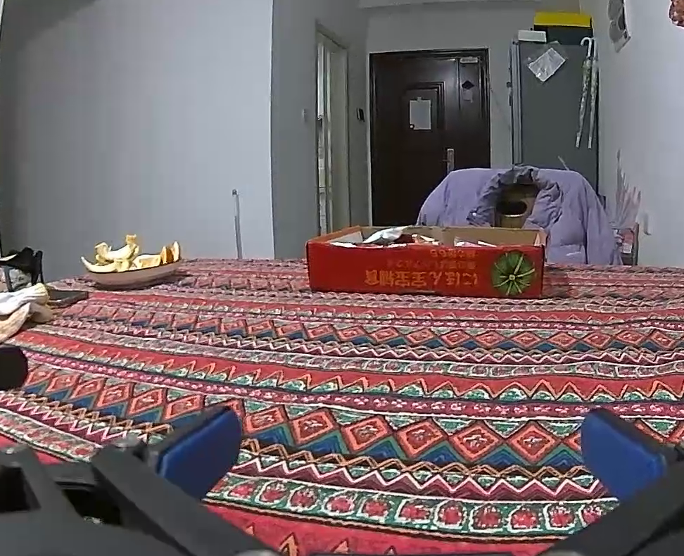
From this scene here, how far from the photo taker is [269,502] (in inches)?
9.97

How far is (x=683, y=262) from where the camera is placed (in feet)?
4.671

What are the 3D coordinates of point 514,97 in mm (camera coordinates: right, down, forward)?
(1063, -1151, 3041)

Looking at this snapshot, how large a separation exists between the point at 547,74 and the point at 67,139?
346.5cm

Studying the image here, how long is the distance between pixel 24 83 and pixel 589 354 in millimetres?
4658

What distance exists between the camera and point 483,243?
0.843 meters

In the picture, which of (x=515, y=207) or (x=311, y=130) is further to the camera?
(x=311, y=130)

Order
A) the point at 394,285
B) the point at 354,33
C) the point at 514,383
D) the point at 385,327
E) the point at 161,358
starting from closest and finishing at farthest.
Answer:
the point at 514,383
the point at 161,358
the point at 385,327
the point at 394,285
the point at 354,33

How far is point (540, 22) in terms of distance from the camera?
9.899 ft

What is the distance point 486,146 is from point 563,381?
4.783 m

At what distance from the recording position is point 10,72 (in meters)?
3.643

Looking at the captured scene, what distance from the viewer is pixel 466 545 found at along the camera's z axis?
0.659 feet

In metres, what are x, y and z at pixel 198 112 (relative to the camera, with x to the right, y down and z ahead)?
(-0.943, -1.052, 3.179)

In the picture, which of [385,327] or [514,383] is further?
[385,327]

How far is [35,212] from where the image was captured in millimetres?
3796

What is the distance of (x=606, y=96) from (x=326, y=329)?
2765mm

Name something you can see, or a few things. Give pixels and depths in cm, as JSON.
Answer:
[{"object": "tablecloth", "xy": [481, 378], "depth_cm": 39.7}]

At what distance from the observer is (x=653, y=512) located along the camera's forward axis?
0.060 metres
